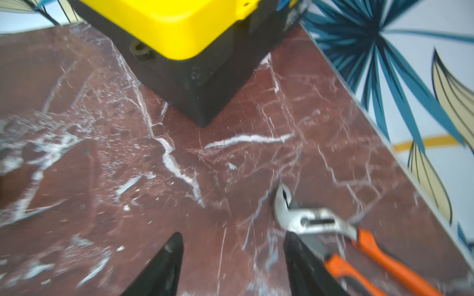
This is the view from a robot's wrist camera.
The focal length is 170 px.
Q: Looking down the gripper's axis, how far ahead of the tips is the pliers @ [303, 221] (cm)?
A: 7.2
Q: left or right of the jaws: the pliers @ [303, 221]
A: right
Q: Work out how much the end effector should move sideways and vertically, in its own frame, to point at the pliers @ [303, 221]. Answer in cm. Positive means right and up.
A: [7.9, -6.9]
